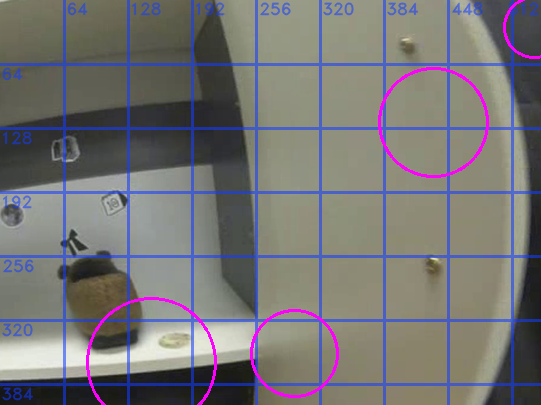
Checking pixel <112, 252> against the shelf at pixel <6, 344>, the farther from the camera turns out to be pixel <112, 252>.
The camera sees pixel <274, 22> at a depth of 26.6 cm.
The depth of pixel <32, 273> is 52.6 cm.
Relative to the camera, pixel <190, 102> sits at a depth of 62.0 cm.
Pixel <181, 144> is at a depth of 61.5 cm.
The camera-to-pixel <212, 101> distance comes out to 55.9 cm.
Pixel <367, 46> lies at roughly 18.0 cm from the camera.
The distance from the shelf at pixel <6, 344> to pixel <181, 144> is 43.6 cm.
